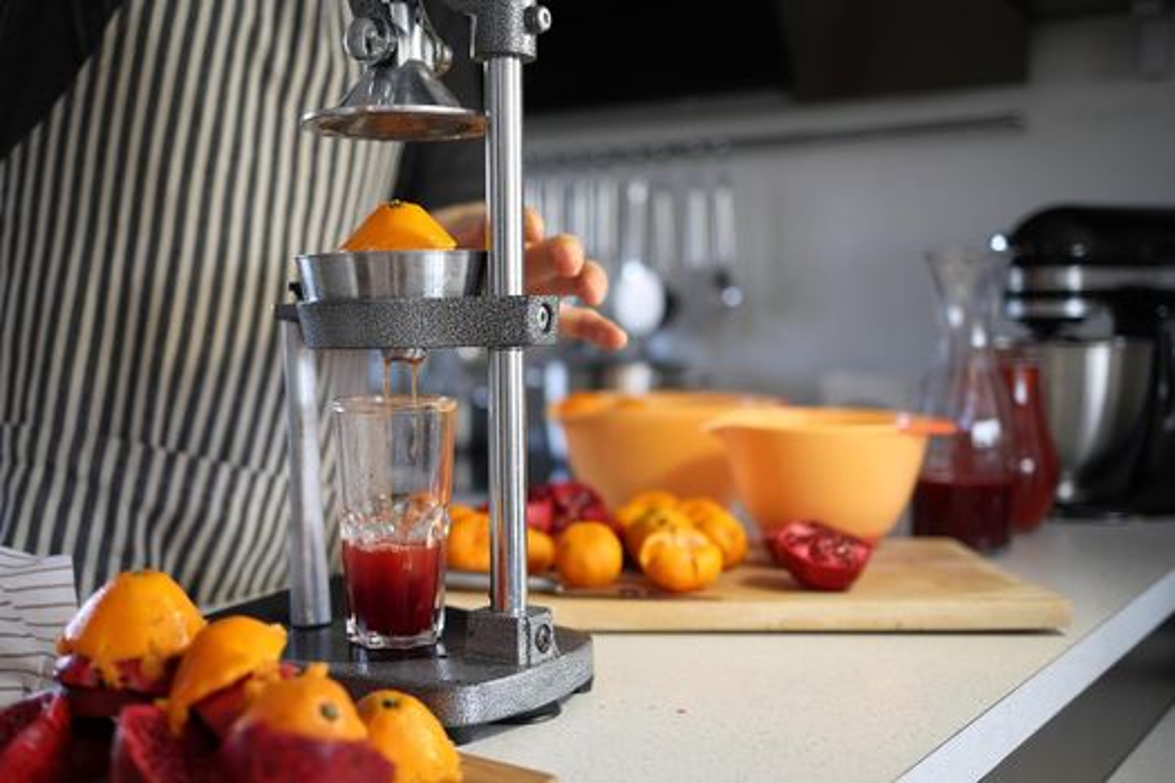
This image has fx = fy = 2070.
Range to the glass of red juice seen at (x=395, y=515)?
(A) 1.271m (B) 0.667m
(A)
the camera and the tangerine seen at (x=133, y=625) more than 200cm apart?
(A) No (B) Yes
(A)
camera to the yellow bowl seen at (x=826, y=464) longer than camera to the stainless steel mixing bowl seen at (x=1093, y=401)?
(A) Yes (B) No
(B)
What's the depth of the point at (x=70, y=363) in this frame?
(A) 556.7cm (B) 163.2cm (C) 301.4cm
(B)
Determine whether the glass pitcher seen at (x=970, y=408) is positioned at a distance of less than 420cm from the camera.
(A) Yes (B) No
(A)
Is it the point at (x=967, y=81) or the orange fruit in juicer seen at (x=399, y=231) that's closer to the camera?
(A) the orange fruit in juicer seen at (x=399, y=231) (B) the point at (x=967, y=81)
(A)
